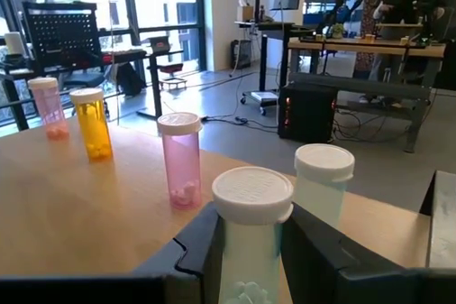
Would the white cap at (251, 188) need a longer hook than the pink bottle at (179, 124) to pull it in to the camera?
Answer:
no
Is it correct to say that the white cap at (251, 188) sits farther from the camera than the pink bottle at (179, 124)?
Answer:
no
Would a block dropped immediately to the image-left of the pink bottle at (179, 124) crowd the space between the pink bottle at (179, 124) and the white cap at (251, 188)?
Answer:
no
